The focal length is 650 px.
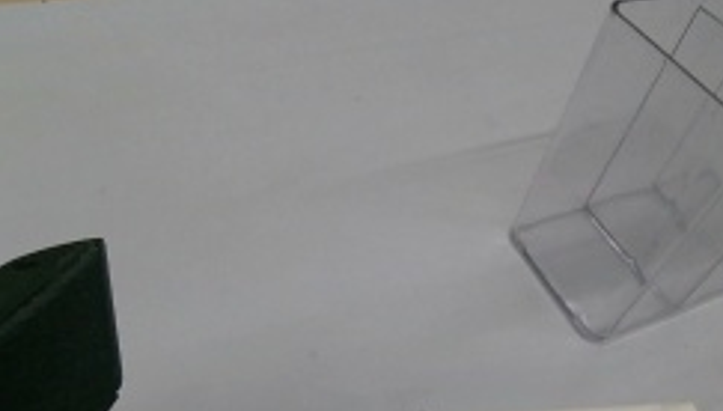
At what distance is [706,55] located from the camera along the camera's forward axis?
0.219 meters

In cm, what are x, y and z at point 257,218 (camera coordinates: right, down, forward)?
(-4.0, 0.5, 24.9)

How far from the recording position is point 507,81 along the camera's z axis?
33.7 centimetres

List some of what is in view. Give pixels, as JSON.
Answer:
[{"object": "clear plastic divided box", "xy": [721, 147]}]

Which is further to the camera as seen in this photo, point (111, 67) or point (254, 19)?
point (254, 19)

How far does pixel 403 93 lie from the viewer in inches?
12.44

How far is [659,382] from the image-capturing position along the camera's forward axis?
0.223 meters

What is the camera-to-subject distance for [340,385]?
0.204 m

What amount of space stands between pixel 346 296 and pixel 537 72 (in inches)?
7.28

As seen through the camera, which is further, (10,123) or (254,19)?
(254,19)

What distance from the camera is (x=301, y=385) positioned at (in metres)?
0.202

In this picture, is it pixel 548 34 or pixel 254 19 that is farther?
pixel 548 34

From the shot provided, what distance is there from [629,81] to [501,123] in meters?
0.126

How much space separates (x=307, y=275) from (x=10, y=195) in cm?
11.3

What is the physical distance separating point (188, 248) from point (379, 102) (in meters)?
0.121

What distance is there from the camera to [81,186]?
248mm

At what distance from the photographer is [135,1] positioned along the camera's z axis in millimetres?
337

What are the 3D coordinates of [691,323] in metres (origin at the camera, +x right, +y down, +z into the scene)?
(0.130, 0.046, 0.244)
